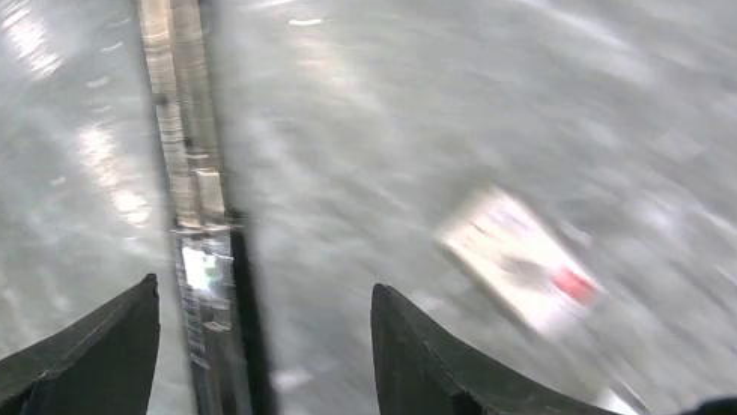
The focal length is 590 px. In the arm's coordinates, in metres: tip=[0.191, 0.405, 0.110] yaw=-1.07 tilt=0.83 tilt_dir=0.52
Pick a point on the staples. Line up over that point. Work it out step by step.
Staples: at (518, 262)
Going straight down, the gripper lands at: (278, 256)
Offset right in the picture ≈ 0.094 m
Offset up in the picture ≈ -0.001 m
Picture right, in the arm's axes = (cos(yaw), sin(yaw)) = (cos(-1.07), sin(-1.07)) = (0.480, -0.877)
Picture up, in the arm's axes = (-sin(yaw), cos(yaw)) = (0.877, 0.480)
Move = offset right × picture right + offset up × picture up = 0.094 × (0.480, -0.877) + (-0.001) × (0.877, 0.480) = (0.044, -0.083) m
Target = tip + move = (0.191, 0.405) + (0.044, -0.083) = (0.235, 0.322) m
Length of the move = √(0.044² + (-0.083)²) = 0.094 m
Lined up before the move (within 0.02 m)? 0.094 ≥ 0.02, so no
